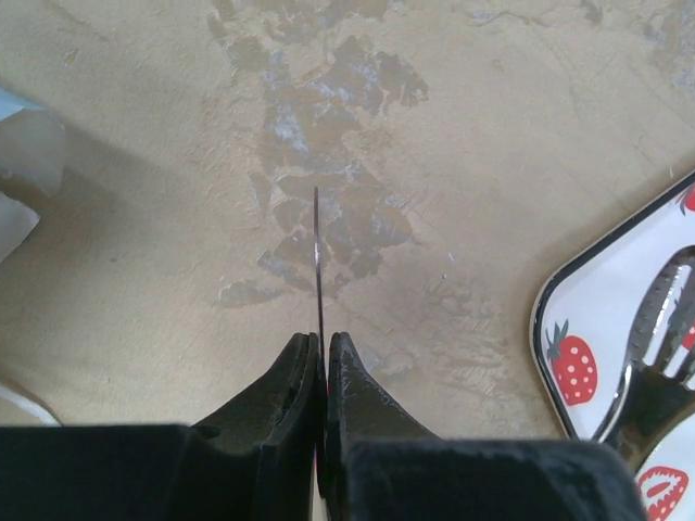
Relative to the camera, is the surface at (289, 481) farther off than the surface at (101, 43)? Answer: nope
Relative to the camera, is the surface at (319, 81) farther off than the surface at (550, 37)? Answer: nope
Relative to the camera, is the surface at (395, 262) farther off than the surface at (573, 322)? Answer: nope
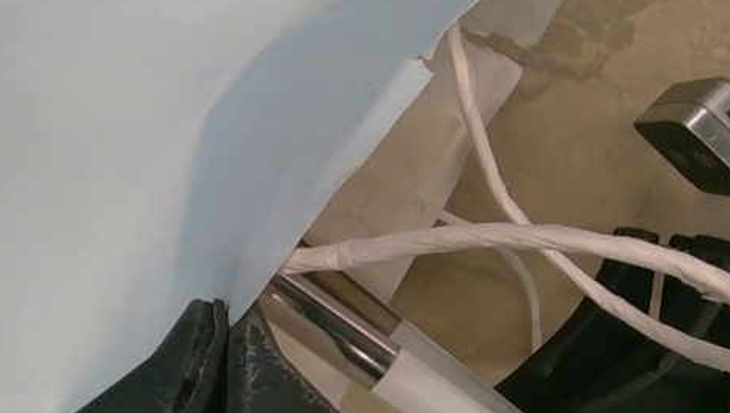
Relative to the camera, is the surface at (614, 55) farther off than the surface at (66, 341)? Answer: yep
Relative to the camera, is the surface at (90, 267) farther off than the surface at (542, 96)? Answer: nope
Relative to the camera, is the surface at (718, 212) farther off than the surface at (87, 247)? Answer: yep
